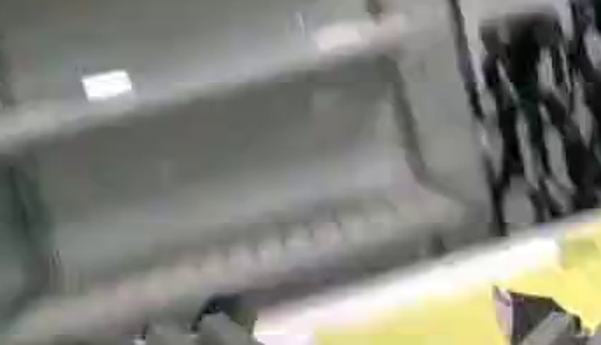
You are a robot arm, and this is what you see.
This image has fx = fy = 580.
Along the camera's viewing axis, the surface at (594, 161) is 1.25 meters out.
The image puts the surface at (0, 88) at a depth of 1.37 meters.
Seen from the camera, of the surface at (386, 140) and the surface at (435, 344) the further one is the surface at (386, 140).
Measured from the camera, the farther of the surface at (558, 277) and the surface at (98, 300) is the surface at (98, 300).
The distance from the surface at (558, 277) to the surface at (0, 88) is 1.28 meters.
